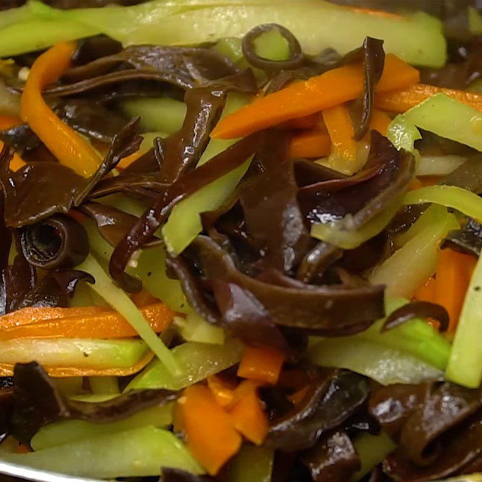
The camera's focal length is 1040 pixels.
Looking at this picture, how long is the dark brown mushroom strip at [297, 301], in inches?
1.8 in
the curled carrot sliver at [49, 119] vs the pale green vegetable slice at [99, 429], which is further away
the curled carrot sliver
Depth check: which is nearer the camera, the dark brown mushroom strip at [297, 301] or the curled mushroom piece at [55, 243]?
the dark brown mushroom strip
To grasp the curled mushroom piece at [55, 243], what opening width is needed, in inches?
0.5 in
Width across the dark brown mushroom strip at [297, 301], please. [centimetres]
1.0 cm
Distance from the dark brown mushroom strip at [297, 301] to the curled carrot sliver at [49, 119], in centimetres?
9.7 cm
